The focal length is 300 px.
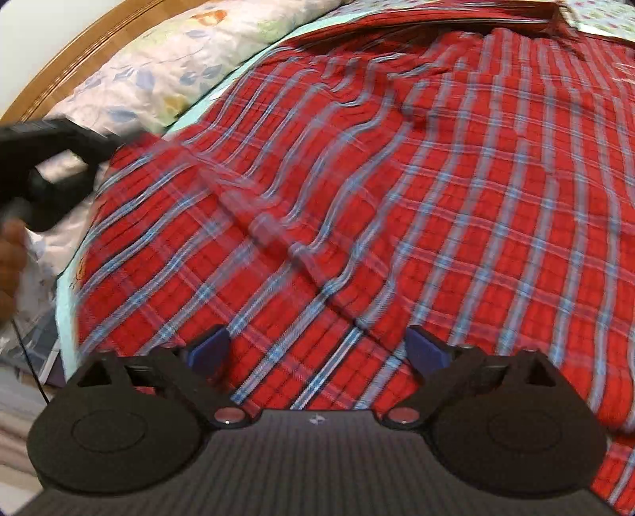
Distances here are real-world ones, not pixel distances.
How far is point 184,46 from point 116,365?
2.504 ft

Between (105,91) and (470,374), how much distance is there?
802mm

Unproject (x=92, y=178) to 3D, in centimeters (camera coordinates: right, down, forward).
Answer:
(-21.1, -7.7, 20.4)

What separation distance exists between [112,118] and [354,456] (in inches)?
28.72

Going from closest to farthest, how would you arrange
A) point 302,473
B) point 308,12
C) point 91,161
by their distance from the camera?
1. point 302,473
2. point 91,161
3. point 308,12

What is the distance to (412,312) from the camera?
0.15 metres

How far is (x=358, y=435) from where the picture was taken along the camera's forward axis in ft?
0.17

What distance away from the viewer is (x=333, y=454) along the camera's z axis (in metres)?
0.05

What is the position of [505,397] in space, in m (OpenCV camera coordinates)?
(0.045, 0.033, 0.056)

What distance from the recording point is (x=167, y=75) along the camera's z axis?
1.683ft

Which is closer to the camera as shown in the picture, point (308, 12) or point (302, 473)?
point (302, 473)

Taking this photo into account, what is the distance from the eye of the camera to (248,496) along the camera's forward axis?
0.118 feet

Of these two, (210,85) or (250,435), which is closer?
(250,435)

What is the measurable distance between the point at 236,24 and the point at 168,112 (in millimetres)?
304

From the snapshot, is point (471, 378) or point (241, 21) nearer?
point (471, 378)

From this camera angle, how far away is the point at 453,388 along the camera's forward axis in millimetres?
65

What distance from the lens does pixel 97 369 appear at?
66 millimetres

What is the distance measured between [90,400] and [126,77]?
744mm

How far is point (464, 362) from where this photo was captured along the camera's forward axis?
0.08 m

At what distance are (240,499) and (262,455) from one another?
0.45 inches

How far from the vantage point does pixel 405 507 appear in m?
0.03

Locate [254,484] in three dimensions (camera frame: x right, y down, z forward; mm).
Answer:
(-11, 38, 39)

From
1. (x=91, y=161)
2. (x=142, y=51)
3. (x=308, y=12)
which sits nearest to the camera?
(x=91, y=161)
